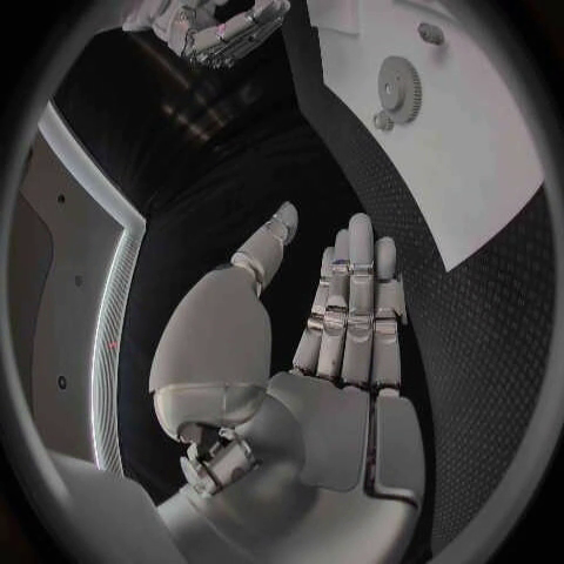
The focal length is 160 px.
farther one between the point at (174, 262) and the point at (403, 179):
The point at (174, 262).
depth at the point at (185, 147):
103.9cm.
range to the point at (421, 334):
18.6cm.
